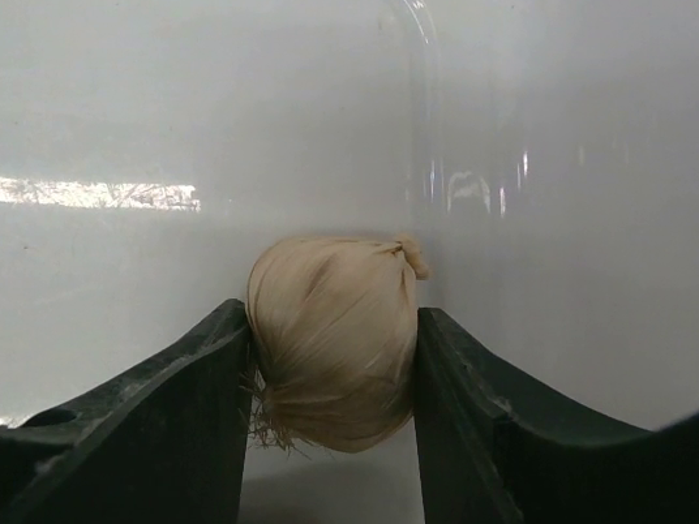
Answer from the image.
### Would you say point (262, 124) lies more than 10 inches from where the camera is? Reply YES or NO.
NO

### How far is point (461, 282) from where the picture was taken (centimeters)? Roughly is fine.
Close to 16 centimeters.

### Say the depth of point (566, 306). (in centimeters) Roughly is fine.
17 centimeters, roughly.

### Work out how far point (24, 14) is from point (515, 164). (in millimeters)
roughly 136 millimeters

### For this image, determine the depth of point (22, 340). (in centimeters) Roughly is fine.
15 centimeters from the camera.

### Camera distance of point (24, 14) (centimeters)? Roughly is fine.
14 centimeters or so.

